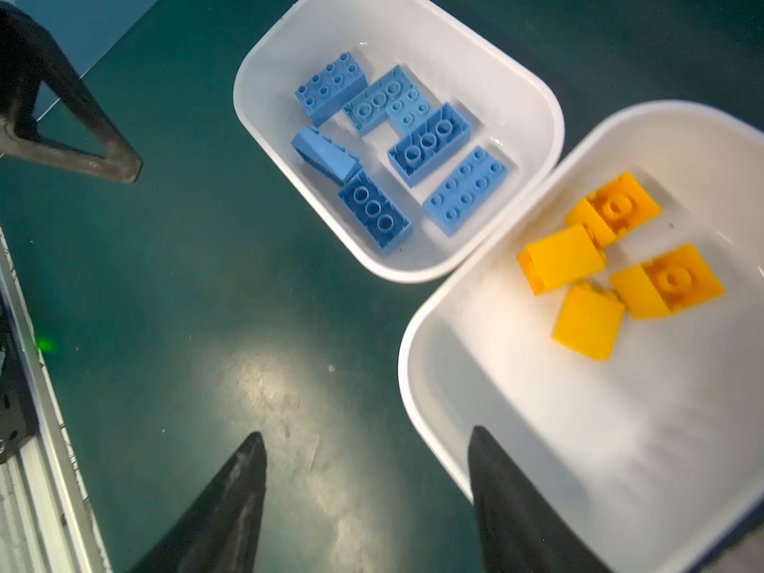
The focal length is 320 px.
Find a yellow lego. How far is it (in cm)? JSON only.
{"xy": [671, 283], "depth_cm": 19.4}
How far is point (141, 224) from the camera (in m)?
0.350
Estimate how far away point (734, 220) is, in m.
0.213
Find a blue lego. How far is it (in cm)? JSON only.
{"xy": [480, 174], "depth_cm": 25.5}
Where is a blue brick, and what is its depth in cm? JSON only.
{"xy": [334, 86], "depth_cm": 30.4}
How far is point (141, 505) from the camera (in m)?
0.286
